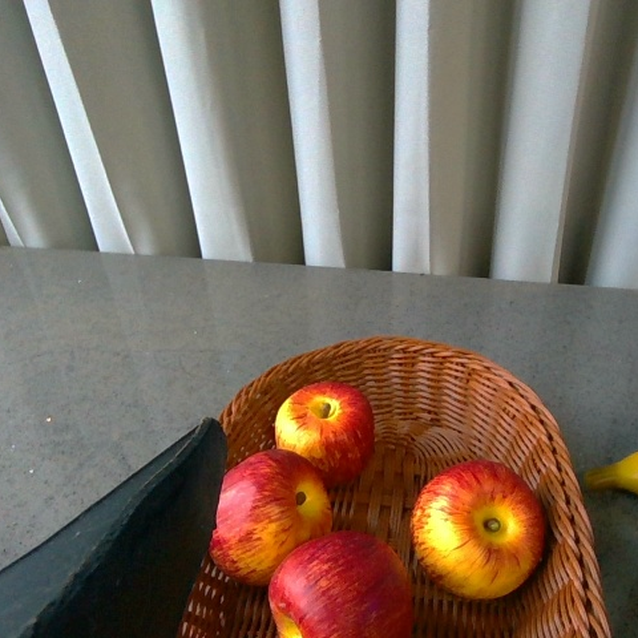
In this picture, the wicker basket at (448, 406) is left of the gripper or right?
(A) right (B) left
(A)
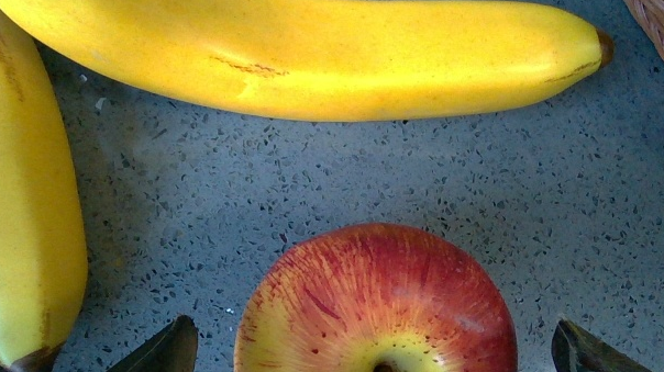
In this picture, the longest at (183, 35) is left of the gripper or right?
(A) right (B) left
(B)
